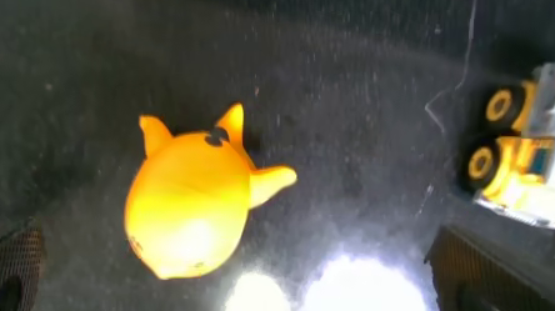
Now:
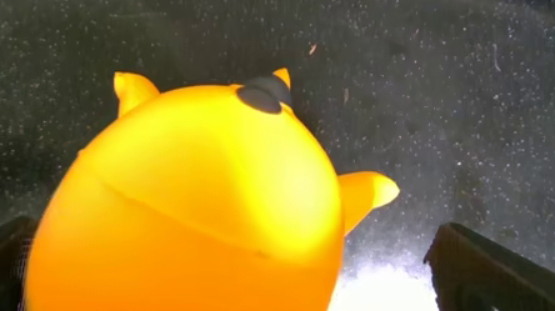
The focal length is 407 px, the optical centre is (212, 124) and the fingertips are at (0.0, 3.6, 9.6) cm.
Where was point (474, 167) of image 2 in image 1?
[355, 161]
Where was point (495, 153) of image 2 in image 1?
[367, 152]
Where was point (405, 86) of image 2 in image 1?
[314, 112]
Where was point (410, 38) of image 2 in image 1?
[316, 83]
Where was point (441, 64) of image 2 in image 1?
[335, 98]
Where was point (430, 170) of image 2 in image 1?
[330, 164]
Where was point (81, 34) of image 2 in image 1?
[110, 83]
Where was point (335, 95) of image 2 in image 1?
[272, 119]
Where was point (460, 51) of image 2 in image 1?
[346, 91]
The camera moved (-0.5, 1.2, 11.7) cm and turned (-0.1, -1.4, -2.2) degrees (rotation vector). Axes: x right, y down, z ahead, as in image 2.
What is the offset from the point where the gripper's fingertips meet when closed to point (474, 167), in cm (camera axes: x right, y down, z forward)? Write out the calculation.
In image 1: (355, 161)
Lens distortion: small
With the camera's turn undone = (355, 161) rotated by (0.1, 1.4, 2.2) degrees = (365, 166)
Parallax in x = 365 - 474 = -109 px
Pixels from centre = 365 - 212 = 153 px
Depth = (focal length * move right - pixels from centre * move ahead) / parallax = (407 * (-0.5) - 153 * 11.7) / (-109) = (-203.5 - 1790.1) / (-109) = -1993.6 / (-109) = 18.3 cm
Right of the camera = (x - centre x) * depth / focal length = (474 - 212) * 18.3 / 407 = 11.8 cm
Down from the camera = (y - centre y) * depth / focal length = (167 - 124) * 18.3 / 407 = 1.9 cm
From the fingertips = (right, down, depth) - fingertips = (11.8, 1.9, 18.3) - (0.0, 3.6, 9.6) = (11.8, -1.7, 8.7) cm
Is that point where the fingertips would close? no
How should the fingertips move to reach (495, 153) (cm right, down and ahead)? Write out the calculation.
In image 1: (367, 152)
Lens distortion: small
With the camera's turn undone = (367, 152) rotated by (0.1, 1.4, 2.2) degrees = (377, 158)
Parallax in x = 377 - 495 = -118 px
Pixels from centre = 377 - 212 = 165 px
Depth = (focal length * move right - pixels from centre * move ahead) / parallax = (407 * (-0.5) - 165 * 11.7) / (-118) = (-203.5 - 1930.5) / (-118) = -2134 / (-118) = 18.1 cm
Right of the camera: about 12.8 cm
Down from the camera: about 1.3 cm
From the fingertips = (right, down, depth) - fingertips = (12.8, 1.3, 18.1) - (0.0, 3.6, 9.6) = (12.8, -2.3, 8.5) cm
Is that point where the fingertips would close? no
